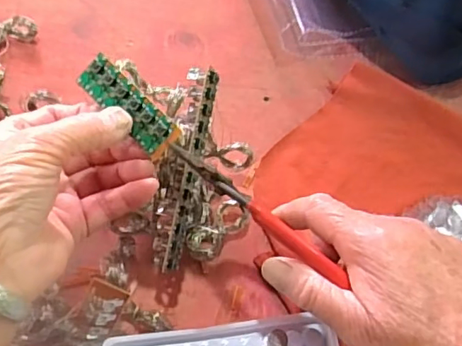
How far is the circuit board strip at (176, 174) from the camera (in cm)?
30.5
